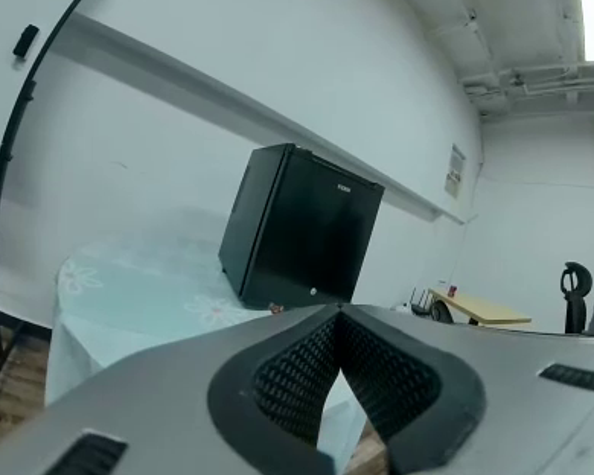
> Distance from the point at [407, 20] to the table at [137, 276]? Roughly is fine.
~236 cm
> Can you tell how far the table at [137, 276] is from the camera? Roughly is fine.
~61 cm
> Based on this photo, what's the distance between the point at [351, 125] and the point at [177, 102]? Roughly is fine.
~95 cm
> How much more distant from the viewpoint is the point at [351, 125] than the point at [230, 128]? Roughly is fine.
~17 cm
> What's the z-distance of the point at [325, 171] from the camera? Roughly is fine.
~64 cm
